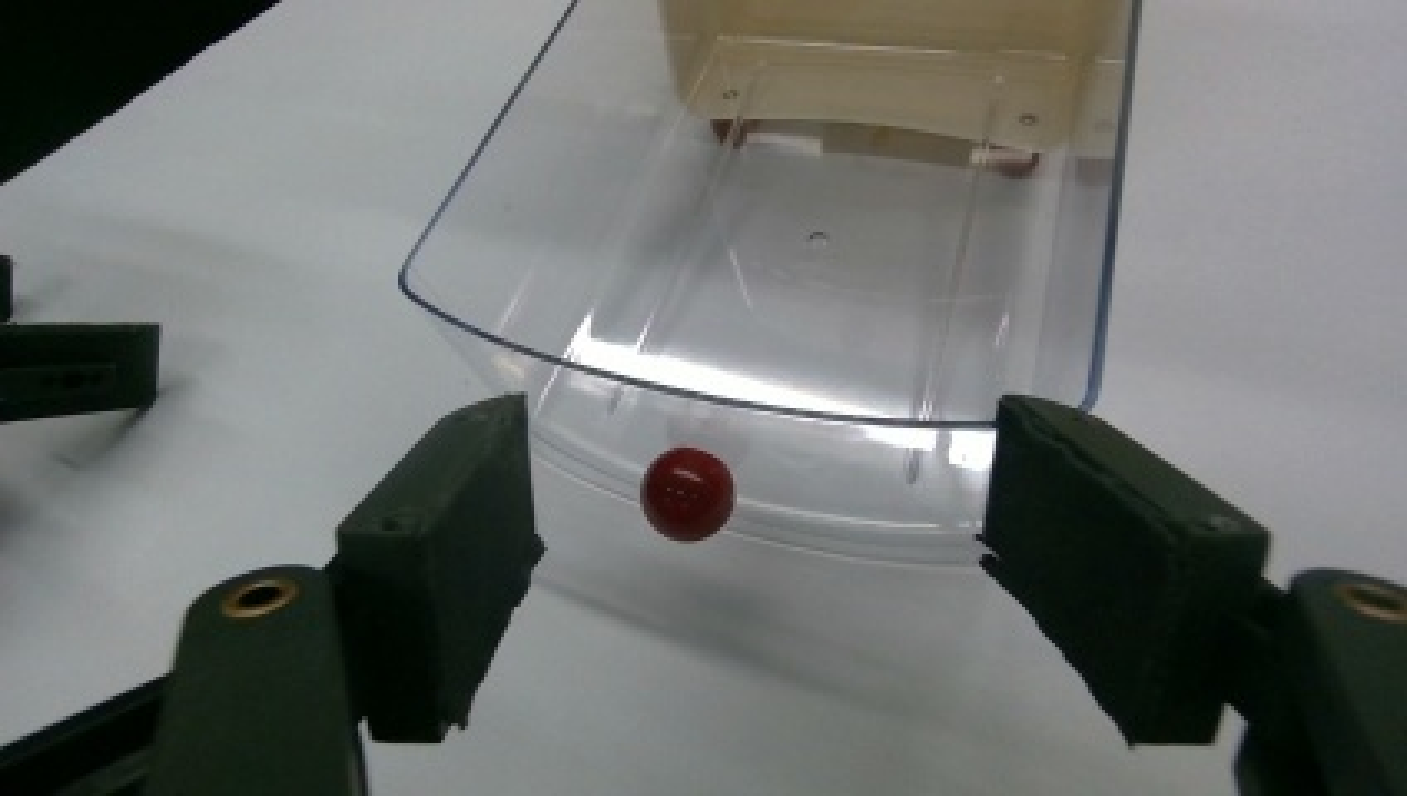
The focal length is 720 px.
Side to side, the width of the red knob is about 16 millimeters.
The camera sees the red knob at a depth of 125 millimeters.
